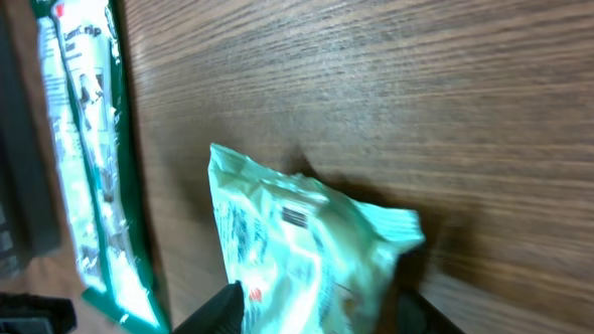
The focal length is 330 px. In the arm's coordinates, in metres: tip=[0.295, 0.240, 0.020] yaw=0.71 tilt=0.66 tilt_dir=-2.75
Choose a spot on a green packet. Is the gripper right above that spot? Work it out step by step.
Green packet: at (79, 51)
Spot straight below the gripper: (318, 300)
Error right in the picture ≈ -0.209 m
Error up in the picture ≈ 0.088 m
Picture right, in the arm's axes = (cos(yaw), sin(yaw)) = (cos(0.71), sin(0.71)) = (0.758, 0.652)
Picture up, in the arm's axes = (-sin(yaw), cos(yaw)) = (-0.652, 0.758)
Move = error right · picture right + error up · picture up = -0.209 · (0.758, 0.652) + 0.088 · (-0.652, 0.758) = (-0.216, -0.070) m
New position = tip + move = (0.295, 0.240) + (-0.216, -0.070) = (0.079, 0.170) m
Distance to move = √((-0.216)² + (-0.070)²) = 0.227 m
Lined up (within 0.02 m)? 0.227 ≥ 0.02, so no
